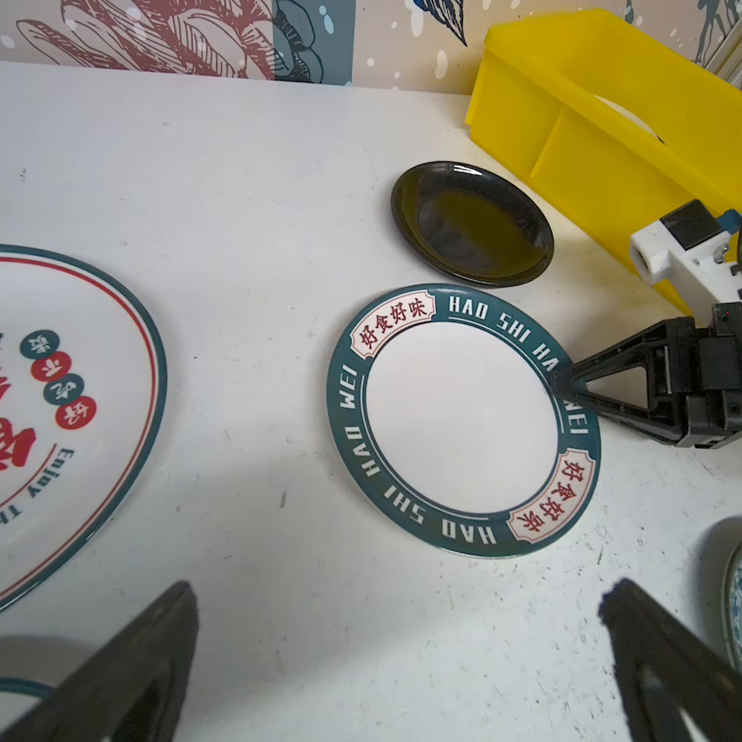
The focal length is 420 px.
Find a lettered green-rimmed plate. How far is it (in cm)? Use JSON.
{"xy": [470, 454], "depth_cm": 26.5}
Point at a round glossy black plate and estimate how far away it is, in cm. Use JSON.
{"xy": [470, 222], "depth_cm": 38.2}
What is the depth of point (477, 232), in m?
0.378
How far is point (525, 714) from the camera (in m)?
0.199
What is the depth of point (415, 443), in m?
0.261
